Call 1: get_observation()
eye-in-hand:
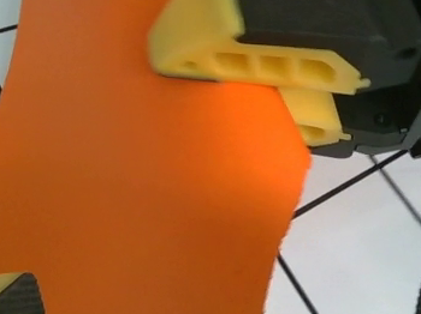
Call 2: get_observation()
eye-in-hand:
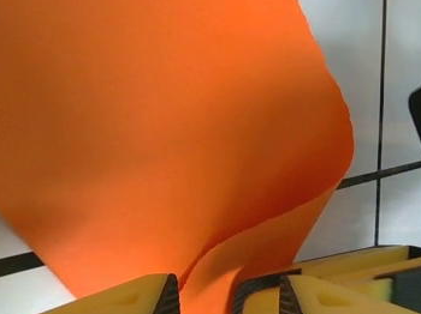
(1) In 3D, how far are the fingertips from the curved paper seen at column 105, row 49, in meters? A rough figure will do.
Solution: The curved paper seen at column 105, row 49 is 0.06 m away.
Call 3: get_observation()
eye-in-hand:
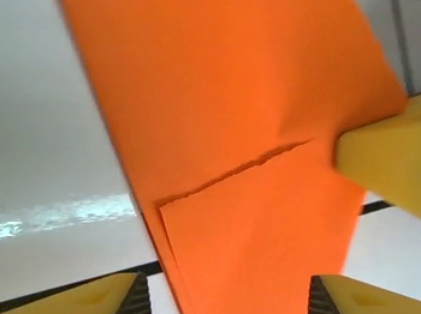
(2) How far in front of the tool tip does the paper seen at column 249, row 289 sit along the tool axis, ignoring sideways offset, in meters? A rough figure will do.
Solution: Looks like 0.05 m.
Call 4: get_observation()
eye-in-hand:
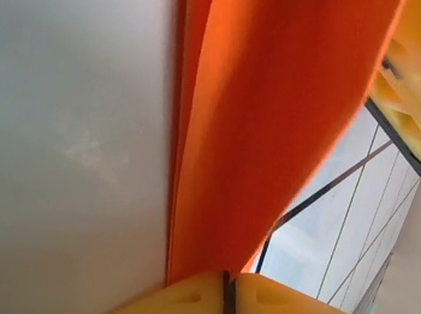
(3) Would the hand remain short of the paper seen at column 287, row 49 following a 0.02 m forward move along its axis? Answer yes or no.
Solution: no
